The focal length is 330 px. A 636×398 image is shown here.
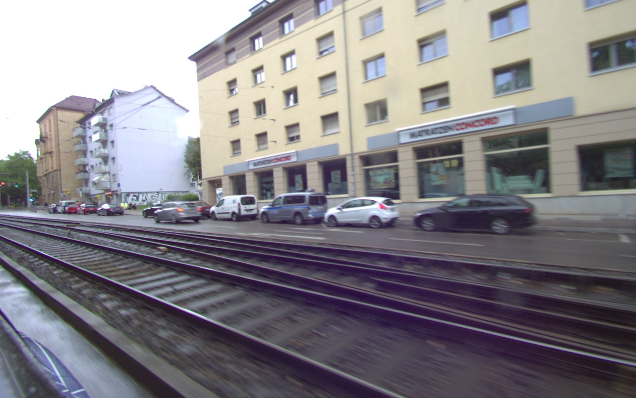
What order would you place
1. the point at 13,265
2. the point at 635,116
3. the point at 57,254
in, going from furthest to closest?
the point at 635,116, the point at 57,254, the point at 13,265

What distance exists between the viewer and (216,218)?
24.8m

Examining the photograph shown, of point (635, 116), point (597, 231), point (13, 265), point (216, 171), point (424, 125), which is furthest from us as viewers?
point (216, 171)

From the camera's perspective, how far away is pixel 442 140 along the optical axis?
18.3 m

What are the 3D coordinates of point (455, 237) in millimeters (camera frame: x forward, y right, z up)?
(11050, 4754, -1280)

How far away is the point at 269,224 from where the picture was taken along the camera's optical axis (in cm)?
1906

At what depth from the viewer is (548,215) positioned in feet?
47.6

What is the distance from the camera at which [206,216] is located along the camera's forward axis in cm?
2172

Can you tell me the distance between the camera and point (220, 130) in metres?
32.2

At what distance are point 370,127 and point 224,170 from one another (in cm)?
1643

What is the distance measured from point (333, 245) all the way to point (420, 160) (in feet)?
39.9

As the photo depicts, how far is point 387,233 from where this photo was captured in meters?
12.6

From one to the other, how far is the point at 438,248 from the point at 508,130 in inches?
419

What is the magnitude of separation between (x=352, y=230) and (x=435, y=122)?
27.6 ft

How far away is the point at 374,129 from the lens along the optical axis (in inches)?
826

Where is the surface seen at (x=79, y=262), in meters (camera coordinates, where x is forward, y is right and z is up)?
(8.39, -5.93, -1.59)

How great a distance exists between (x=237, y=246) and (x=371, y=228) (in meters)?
7.20

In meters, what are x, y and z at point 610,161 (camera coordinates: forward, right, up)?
(33.37, 30.04, 3.58)

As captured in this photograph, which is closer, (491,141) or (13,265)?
(13,265)

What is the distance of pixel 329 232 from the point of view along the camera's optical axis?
1357 centimetres

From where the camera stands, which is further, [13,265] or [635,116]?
[635,116]

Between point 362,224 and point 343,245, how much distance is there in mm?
7782

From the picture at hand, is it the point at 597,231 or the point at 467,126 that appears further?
the point at 467,126
